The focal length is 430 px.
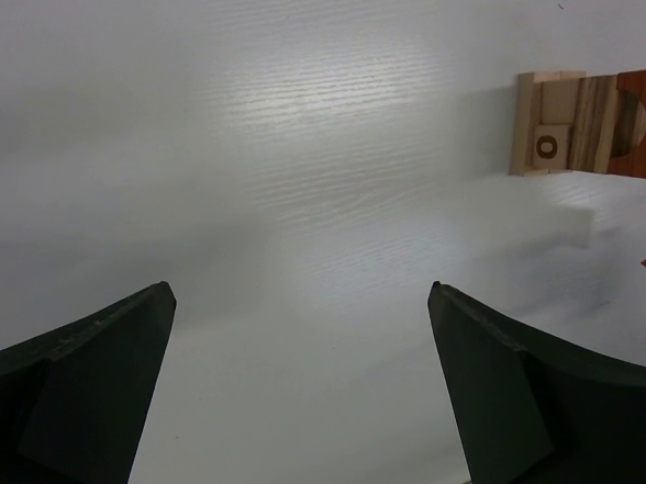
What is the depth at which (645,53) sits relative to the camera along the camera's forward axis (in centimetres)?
34.4

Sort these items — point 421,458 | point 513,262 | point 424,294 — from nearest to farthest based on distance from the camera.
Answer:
point 424,294, point 513,262, point 421,458

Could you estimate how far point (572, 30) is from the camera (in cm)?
31.7

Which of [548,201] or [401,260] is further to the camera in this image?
[548,201]

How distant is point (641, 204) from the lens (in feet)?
1.273

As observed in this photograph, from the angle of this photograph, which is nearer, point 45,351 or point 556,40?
point 45,351

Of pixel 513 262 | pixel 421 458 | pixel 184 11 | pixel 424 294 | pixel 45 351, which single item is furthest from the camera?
pixel 421 458

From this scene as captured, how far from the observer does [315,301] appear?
30.6cm

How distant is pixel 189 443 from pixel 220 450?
0.024 m

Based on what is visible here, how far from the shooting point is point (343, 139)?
281mm

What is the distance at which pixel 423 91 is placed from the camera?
29.1 cm

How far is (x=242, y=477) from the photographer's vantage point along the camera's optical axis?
325 millimetres

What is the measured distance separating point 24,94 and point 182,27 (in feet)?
0.293

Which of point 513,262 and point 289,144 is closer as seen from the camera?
point 289,144

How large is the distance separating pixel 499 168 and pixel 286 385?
22.9cm

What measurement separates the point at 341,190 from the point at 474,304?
0.181 metres

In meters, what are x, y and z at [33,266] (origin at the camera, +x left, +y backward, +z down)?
(0.165, -0.241, 0.014)

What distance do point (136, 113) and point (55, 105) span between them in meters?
0.040

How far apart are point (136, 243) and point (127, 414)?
0.523 feet

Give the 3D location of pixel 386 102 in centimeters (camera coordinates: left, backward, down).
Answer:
(-4.2, -28.4, -9.2)

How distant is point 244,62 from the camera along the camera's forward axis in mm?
249

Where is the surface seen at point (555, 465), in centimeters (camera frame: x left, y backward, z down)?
(-4.0, -7.4, 3.8)

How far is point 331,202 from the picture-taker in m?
0.290
